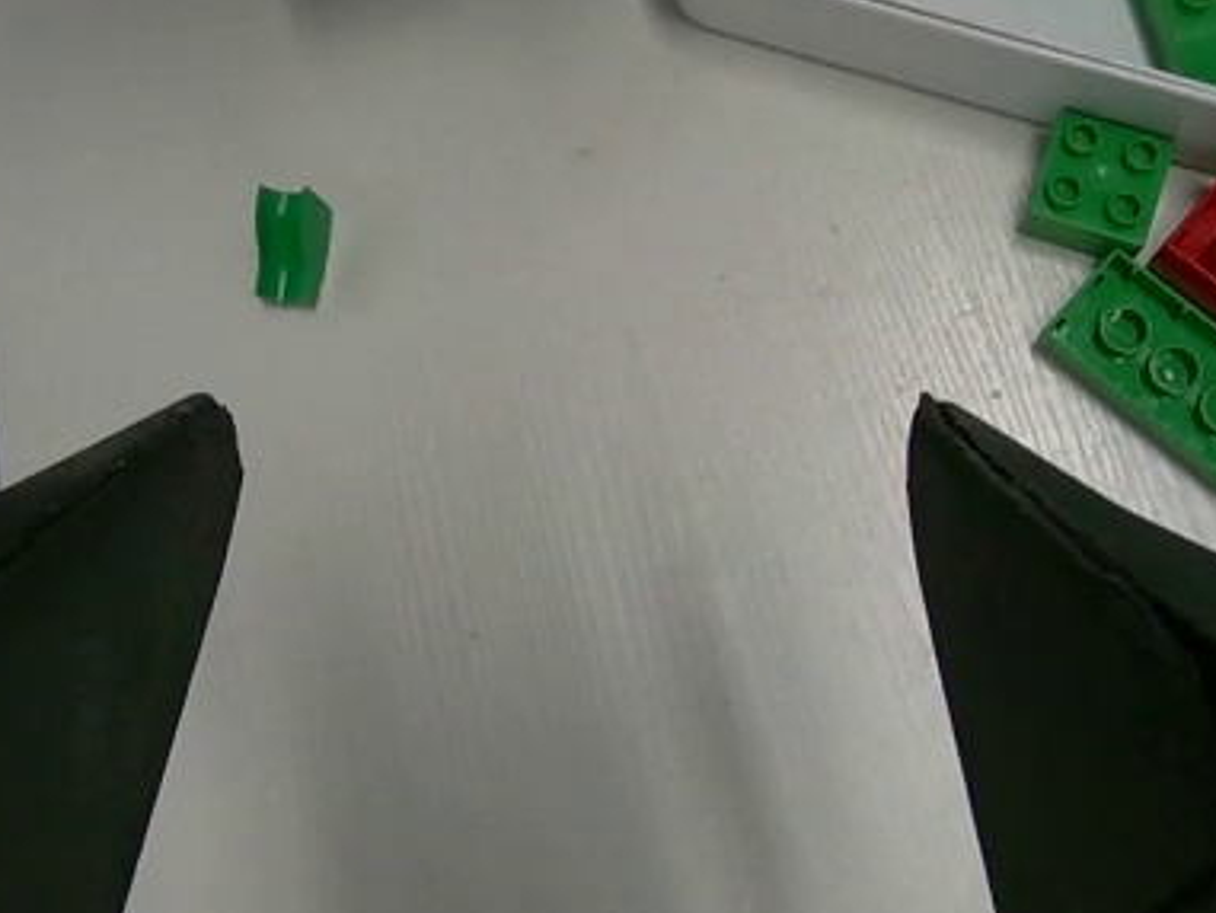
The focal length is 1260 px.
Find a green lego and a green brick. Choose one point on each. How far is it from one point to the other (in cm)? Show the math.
Green lego: pixel (1128, 336), depth ≈ 33.5 cm
Green brick: pixel (1102, 177), depth ≈ 33.5 cm
Offset in the image plane ≈ 4.3 cm
Depth offset = 33.5 - 33.5 = 0.0 cm
Total distance = sqrt(offset in the image plane^2 + depth offset^2) = sqrt(4.3^2 + 0.0^2) = 4.3 cm
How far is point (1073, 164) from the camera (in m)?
0.34
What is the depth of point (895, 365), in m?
0.35
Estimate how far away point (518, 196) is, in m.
0.38
